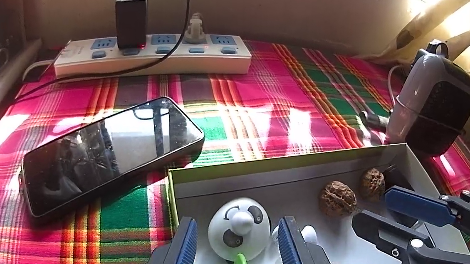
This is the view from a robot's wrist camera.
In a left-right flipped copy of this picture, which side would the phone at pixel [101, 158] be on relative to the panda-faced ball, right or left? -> Right.
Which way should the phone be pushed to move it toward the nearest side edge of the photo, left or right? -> Left.
